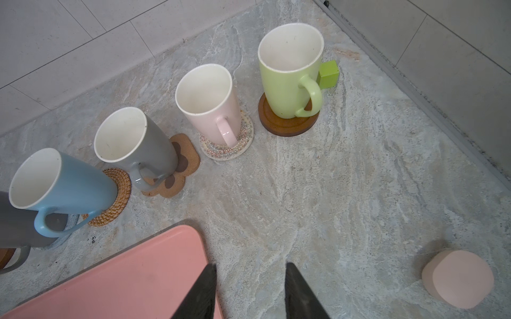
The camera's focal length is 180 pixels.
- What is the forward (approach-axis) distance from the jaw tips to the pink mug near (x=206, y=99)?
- 9.4 in
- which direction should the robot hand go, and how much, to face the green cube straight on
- 5.4 in right, 3.7 in up
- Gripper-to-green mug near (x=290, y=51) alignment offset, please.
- 2.4 in right, 4.6 in up
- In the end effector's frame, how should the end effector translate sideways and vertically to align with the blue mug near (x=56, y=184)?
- 10.2 in left, 1.4 in down
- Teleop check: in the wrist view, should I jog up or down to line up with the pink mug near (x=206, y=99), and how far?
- 2.1 in up
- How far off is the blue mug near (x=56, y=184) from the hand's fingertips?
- 11.7 in
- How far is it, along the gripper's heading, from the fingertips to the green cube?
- 11.2 in
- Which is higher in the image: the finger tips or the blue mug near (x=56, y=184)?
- The blue mug near (x=56, y=184)
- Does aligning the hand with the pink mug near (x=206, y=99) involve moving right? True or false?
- False
